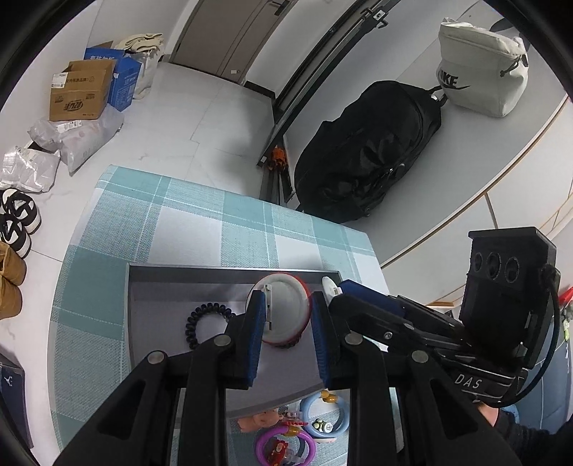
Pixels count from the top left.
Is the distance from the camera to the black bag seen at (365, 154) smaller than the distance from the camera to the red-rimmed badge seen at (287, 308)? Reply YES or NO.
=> NO
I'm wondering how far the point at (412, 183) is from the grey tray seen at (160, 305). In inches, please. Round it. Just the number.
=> 22
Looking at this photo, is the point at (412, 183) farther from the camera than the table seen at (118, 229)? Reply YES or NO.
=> YES
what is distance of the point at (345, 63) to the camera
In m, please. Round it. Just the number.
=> 0.86
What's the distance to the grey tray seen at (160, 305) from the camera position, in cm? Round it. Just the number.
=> 16
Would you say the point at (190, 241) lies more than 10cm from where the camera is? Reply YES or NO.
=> YES
